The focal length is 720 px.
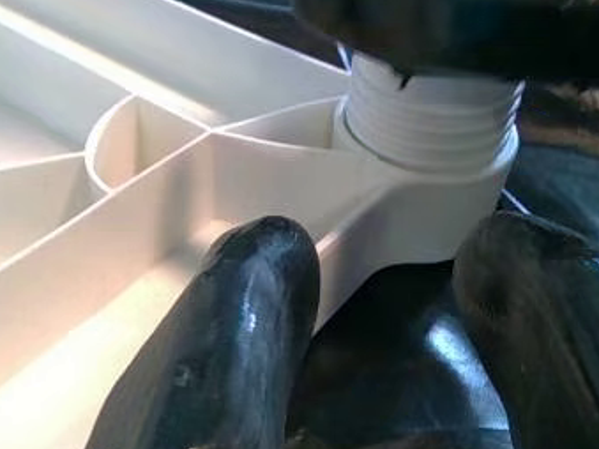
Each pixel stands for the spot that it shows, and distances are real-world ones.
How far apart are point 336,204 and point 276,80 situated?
0.059 m

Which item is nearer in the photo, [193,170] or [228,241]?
[228,241]

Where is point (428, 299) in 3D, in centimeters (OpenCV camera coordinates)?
(3.3, 1.9, 18.4)

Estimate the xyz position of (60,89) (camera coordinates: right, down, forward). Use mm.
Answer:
(-71, -41, 217)

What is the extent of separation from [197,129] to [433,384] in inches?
3.35

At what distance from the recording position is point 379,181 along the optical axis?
17.6 centimetres

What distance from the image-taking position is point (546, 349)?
2.78 inches

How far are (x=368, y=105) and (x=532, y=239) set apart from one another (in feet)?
0.323

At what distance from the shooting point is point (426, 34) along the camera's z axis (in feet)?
0.424

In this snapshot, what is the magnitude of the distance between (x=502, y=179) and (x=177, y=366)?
0.448 ft

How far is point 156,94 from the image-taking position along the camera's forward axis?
249 millimetres

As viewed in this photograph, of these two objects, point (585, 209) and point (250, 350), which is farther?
point (585, 209)

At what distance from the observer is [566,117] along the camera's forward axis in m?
0.256

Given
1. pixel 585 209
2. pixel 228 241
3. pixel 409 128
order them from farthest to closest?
pixel 585 209 → pixel 409 128 → pixel 228 241

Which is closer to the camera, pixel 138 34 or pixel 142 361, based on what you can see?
pixel 142 361

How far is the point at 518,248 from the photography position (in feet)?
0.267

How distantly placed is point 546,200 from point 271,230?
150 millimetres

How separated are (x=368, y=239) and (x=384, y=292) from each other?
17 mm

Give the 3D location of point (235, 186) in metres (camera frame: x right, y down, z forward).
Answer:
(-0.016, -0.010, 0.186)

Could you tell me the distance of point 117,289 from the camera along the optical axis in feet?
0.554

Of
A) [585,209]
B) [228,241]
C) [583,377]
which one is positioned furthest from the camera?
[585,209]

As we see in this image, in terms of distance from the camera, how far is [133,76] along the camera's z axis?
0.256m

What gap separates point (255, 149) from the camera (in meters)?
0.181
